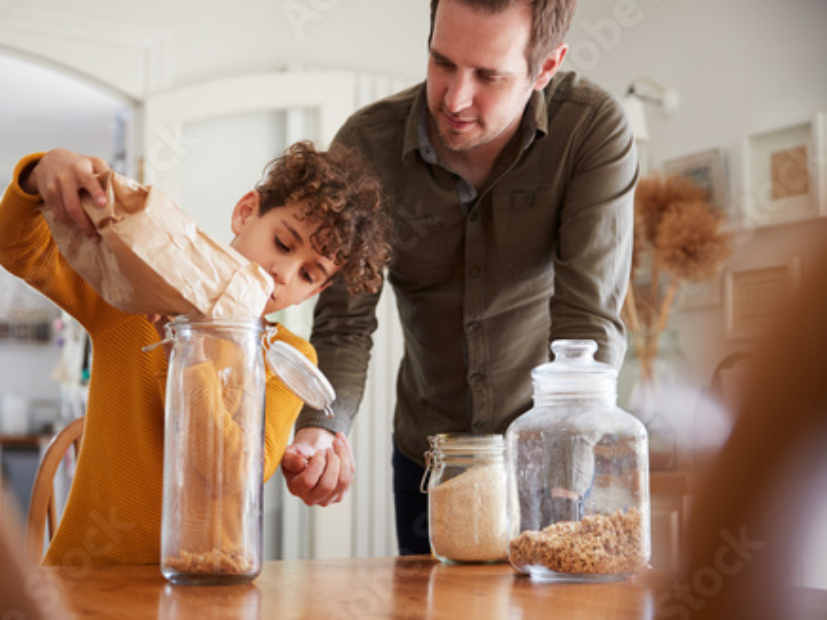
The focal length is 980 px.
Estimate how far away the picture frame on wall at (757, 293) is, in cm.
302.1
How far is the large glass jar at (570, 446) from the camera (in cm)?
88.5
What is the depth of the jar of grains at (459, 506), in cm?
101.6
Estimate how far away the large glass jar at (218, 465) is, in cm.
77.2
